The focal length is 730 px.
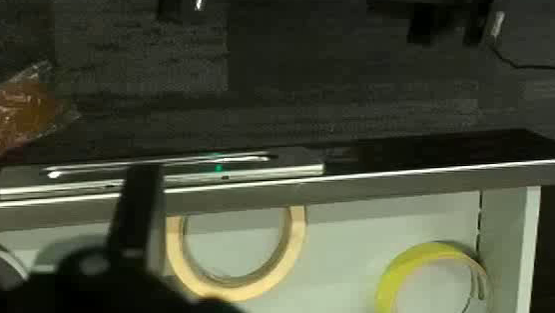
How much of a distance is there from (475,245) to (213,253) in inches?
8.51

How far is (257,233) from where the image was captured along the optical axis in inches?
21.66

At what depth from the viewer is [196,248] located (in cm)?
54.2

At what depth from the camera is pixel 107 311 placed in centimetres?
10.1

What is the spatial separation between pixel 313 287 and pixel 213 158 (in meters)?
0.147

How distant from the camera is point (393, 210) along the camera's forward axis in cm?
57.7

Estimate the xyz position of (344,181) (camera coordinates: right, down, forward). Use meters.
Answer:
(0.044, 0.016, 0.487)

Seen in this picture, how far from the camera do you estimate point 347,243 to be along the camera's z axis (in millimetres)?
575

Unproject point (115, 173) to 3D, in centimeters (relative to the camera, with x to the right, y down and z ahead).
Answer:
(-10.7, 1.1, 47.8)

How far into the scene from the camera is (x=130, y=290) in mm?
105

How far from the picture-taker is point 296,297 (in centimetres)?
57.5

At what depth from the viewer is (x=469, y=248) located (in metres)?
0.602

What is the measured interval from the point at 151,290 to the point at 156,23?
132.5cm

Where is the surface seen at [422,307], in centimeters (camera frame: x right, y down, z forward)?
(11.8, 12.4, 60.7)

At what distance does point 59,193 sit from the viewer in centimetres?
44.0
